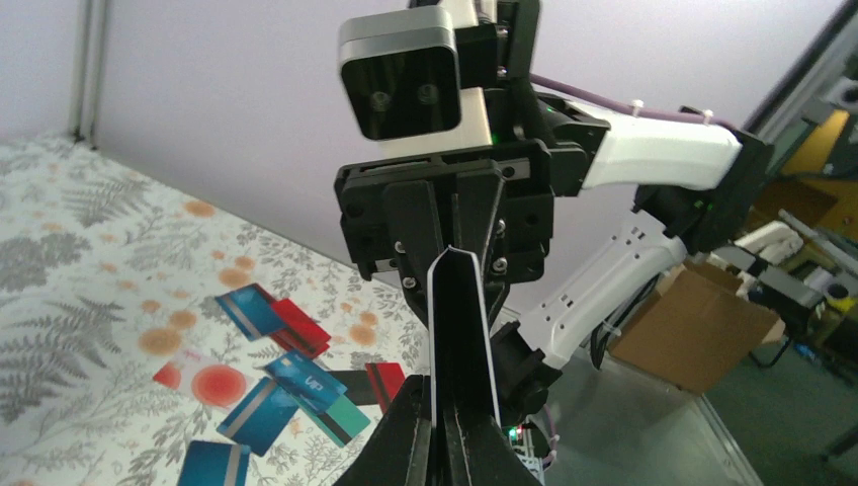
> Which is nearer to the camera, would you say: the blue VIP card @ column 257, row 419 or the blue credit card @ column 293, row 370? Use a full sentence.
Between the blue VIP card @ column 257, row 419 and the blue credit card @ column 293, row 370, the one closer to the camera is the blue VIP card.
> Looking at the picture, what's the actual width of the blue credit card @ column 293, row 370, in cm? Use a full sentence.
The blue credit card @ column 293, row 370 is roughly 4.7 cm across.
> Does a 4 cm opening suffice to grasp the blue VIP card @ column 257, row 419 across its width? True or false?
False
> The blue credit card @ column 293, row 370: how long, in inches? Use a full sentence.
Judging from the image, the blue credit card @ column 293, row 370 is about 3.3 in long.
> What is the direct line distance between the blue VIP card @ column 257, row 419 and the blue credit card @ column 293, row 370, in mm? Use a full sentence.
The estimated distance from the blue credit card @ column 293, row 370 to the blue VIP card @ column 257, row 419 is 80 mm.
